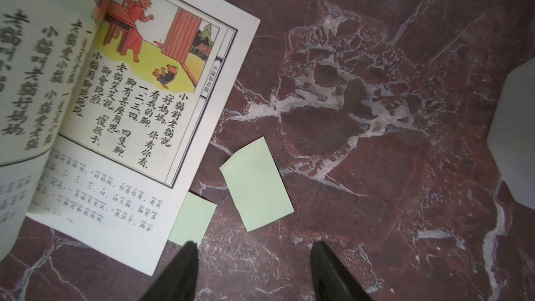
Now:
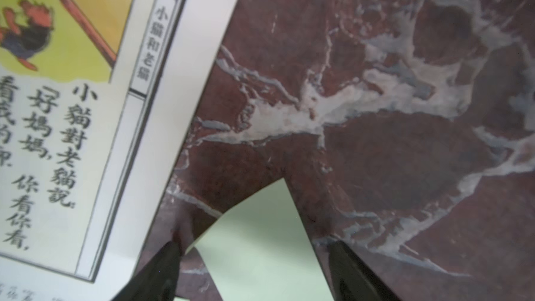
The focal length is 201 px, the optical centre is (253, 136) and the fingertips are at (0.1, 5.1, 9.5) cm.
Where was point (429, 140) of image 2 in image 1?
[329, 119]
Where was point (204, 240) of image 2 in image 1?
[225, 168]
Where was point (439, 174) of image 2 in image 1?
[337, 136]
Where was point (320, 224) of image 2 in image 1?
[282, 162]
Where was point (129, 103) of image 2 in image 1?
[199, 101]
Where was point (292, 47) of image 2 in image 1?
[265, 80]
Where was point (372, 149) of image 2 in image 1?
[303, 124]
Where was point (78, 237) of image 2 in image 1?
[169, 162]
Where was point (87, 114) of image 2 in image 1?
[182, 105]
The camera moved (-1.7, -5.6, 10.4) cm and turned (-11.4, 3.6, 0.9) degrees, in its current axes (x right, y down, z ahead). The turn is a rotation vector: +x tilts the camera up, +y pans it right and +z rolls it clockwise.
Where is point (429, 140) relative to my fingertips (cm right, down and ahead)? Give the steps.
Match in image 1: (329, 119)
Lens distortion: small
With the camera's turn undone = (329, 119) rotated by (11.4, -3.6, -0.9) degrees = (317, 77)
Parallax in x = 317 - 429 = -112 px
Pixels from centre = 317 - 253 = 64 px
Depth = (focal length × move right - pixels from centre × move ahead) / parallax = (201 × (-1.7) - 64 × 10.4) / (-112) = (-341.7 - 665.6) / (-112) = -1007.3 / (-112) = 9.0 cm
Right of the camera = (x - centre x) × depth / focal length = (429 - 253) × 9.0 / 201 = 7.9 cm
Down from the camera = (y - centre y) × depth / focal length = (140 - 136) × 9.0 / 201 = 0.2 cm
From the fingertips = (right, down, depth) - fingertips = (7.9, 0.2, 9.0) - (0.1, 5.1, 9.5) = (7.8, -4.9, -0.5) cm
Between the fingers? no
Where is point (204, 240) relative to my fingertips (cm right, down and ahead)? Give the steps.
Match in image 1: (225, 168)
Lens distortion: small
With the camera's turn undone = (225, 168) rotated by (11.4, -3.6, -0.9) degrees = (213, 128)
Parallax in y = 128 - 240 = -112 px
Pixels from centre = 128 - 136 = -8 px
Depth = (focal length × move down - pixels from centre × move ahead) / parallax = (201 × (-5.6) - (-8) × 10.4) / (-112) = (-1125.6 - (-83.2)) / (-112) = -1042.4 / (-112) = 9.3 cm
Right of the camera ≈ -2.3 cm
Down from the camera ≈ 4.5 cm
From the fingertips = (right, down, depth) - fingertips = (-2.3, 4.5, 9.3) - (0.1, 5.1, 9.5) = (-2.4, -0.6, -0.2) cm
Between the fingers? maybe
